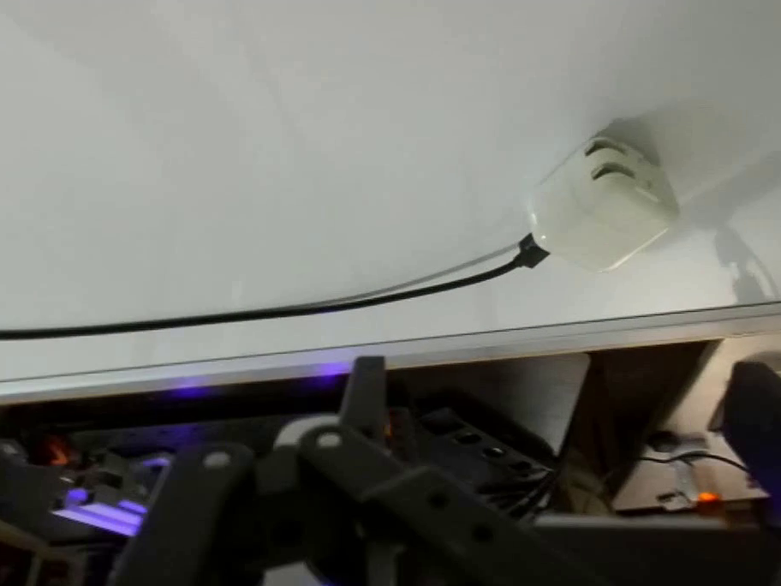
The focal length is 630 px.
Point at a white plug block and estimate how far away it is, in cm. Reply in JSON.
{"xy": [602, 206], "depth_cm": 24.0}
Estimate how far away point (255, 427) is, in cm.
49.6
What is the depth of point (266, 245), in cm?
27.7
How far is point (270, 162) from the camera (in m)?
0.239
